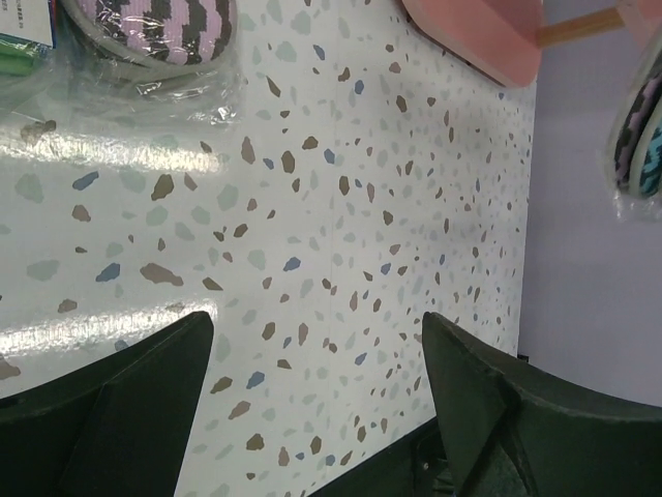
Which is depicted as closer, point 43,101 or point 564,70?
point 43,101

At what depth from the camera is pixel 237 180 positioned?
0.311 meters

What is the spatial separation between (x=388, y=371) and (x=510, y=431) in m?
0.415

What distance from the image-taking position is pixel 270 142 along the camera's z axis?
33.0 centimetres

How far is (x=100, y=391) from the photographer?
78 millimetres

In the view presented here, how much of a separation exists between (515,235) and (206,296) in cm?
58.8

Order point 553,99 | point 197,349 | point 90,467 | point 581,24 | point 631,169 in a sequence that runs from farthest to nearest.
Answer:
point 553,99 > point 581,24 > point 631,169 > point 197,349 > point 90,467

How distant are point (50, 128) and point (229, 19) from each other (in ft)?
0.393

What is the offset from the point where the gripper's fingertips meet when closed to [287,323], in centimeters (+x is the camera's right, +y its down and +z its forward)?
(-3.7, 3.9, 21.1)

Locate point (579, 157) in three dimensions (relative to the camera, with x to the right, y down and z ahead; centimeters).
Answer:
(43.4, -16.8, 71.7)

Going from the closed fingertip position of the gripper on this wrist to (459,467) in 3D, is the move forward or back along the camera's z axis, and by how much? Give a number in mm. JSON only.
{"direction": "back", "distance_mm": 43}

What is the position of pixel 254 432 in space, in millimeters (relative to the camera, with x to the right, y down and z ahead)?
(-71, 155, 344)

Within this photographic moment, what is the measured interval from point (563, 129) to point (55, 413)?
0.849m

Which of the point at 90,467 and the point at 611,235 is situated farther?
the point at 611,235

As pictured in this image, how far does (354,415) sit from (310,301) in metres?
0.151

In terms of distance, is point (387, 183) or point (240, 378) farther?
point (387, 183)

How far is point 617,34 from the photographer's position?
2.201 feet

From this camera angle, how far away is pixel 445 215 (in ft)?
1.762

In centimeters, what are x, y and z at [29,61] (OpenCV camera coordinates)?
(-13.7, -8.4, 17.7)

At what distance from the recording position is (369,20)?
1.312 feet

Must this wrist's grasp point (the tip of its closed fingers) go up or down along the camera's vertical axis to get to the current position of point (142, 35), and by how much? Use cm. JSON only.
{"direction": "up", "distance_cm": 13.5}

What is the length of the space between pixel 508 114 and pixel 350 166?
0.387 m

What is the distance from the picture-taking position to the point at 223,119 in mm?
299

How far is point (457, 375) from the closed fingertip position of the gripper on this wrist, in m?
0.058

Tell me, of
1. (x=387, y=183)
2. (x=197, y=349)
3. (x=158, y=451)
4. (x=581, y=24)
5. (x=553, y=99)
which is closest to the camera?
(x=158, y=451)

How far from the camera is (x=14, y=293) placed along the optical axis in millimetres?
220

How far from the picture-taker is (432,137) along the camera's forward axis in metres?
0.499
